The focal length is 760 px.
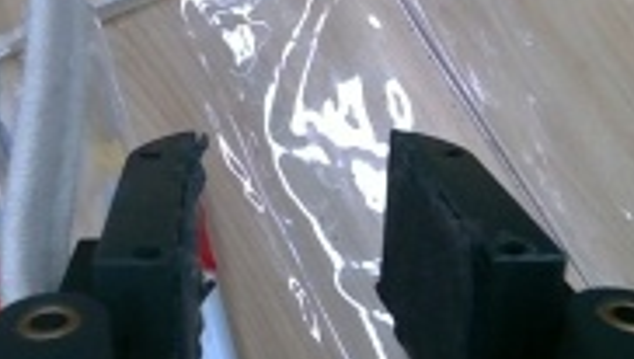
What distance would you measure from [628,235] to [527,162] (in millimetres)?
47

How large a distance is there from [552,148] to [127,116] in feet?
0.565

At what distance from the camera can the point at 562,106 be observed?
0.328m

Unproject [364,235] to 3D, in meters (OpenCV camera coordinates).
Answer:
(0.017, 0.021, 0.294)

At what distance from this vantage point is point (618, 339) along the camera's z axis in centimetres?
7.0

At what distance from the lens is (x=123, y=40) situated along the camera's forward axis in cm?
30.1

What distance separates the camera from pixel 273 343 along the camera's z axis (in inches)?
10.87

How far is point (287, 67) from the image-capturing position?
31.0 centimetres

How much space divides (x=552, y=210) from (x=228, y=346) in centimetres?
14.0

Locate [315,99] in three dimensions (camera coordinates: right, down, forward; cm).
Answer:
(-0.2, -3.3, 30.8)

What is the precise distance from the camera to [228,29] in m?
0.311

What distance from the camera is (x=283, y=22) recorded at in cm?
31.6

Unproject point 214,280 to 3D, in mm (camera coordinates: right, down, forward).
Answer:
(-38, 36, 274)

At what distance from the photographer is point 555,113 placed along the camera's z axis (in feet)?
1.069

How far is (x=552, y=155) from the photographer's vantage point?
0.320 metres

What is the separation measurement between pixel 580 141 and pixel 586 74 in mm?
31
